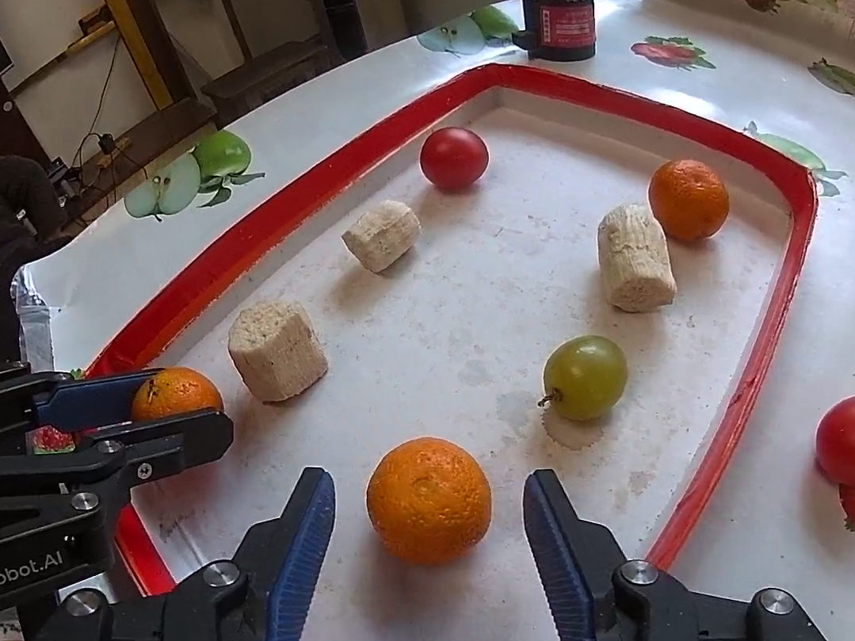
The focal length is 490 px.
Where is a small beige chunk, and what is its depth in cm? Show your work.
Position in the image: (278, 357)
Opposite edges: (256, 305), (294, 394)
Span in the image = √((294 - 256)² + (394 - 305)²) = 97 px
Real span ≈ 3.5 cm
Depth = focal length · real span / span in the image = 490 · 3.5 / 97 = 17.7 cm
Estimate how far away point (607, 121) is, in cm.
23.9
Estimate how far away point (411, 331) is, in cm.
18.9
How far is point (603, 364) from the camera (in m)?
0.14
